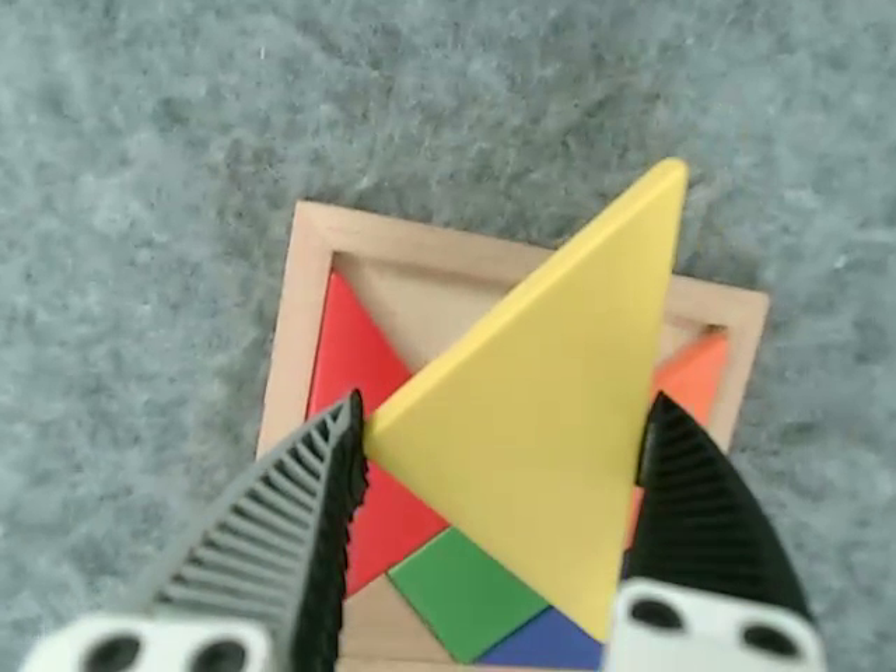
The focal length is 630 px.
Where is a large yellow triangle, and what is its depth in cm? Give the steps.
Location: (511, 434)
Edge pixels: (431, 363), (647, 401)
Span in pixels = √((647 − 431)² + (401 − 363)²) = 219 px
Physical span ≈ 3.7 cm
Distance from the camera = focal length × physical span ÷ span in pixels = 630 × 3.7 ÷ 219 = 10.6 cm
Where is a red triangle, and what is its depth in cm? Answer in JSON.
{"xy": [394, 524], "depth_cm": 15.8}
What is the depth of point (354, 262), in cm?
15.1
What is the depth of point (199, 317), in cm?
14.9
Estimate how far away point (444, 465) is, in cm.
11.1
